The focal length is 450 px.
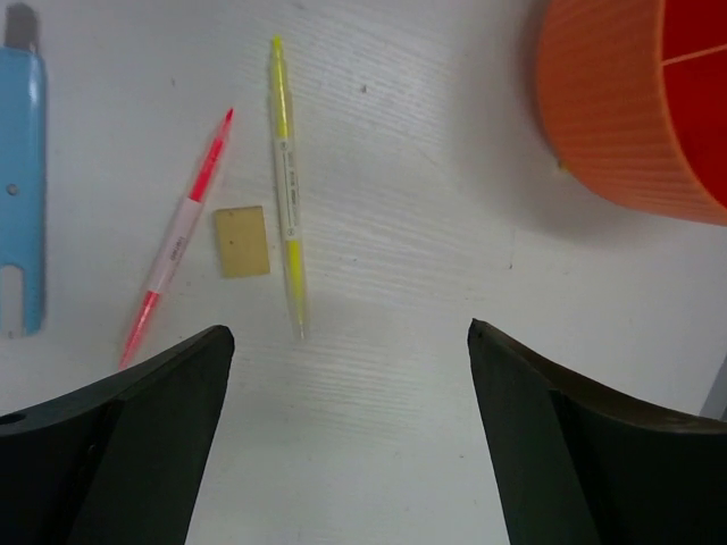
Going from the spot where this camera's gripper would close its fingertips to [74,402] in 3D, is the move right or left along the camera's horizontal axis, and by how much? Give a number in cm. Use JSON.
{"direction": "left", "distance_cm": 5.0}

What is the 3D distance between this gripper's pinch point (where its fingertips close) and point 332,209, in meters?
0.095

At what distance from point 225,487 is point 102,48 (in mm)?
230

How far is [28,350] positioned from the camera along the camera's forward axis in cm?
21.6

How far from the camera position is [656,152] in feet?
0.522

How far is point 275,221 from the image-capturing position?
0.224 metres

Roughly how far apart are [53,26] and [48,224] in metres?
0.084

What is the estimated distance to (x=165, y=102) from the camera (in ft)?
0.660

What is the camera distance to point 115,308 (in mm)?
219

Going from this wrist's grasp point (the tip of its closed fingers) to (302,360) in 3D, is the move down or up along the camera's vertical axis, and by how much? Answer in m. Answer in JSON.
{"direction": "down", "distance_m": 0.027}

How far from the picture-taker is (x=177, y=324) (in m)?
0.227

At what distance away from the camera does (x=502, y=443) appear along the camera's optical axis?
0.378 ft

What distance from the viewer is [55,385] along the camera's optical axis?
222 millimetres

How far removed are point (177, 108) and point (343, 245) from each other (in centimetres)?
10.1

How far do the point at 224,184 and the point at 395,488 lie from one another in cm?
20.6

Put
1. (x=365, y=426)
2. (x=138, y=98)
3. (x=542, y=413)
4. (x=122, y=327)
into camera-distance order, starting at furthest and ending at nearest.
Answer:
(x=365, y=426), (x=122, y=327), (x=138, y=98), (x=542, y=413)

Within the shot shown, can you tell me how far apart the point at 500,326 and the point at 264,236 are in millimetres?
145

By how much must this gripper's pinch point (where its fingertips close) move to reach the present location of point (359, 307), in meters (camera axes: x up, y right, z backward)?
(0.002, 0.002, -0.094)

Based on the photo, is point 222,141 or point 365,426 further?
point 365,426

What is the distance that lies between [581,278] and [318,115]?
0.584 feet

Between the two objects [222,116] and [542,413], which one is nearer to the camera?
[542,413]

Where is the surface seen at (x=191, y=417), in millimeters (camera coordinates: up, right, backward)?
(-37, -45, -115)

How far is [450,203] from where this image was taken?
23.9 cm

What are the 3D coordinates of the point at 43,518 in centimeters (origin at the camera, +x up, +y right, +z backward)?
(-3.5, -4.7, -6.5)

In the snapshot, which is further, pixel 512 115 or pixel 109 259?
pixel 512 115

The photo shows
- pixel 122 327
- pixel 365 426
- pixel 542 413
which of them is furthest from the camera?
pixel 365 426

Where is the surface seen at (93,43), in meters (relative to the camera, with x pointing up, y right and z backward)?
(0.100, -0.117, -0.190)
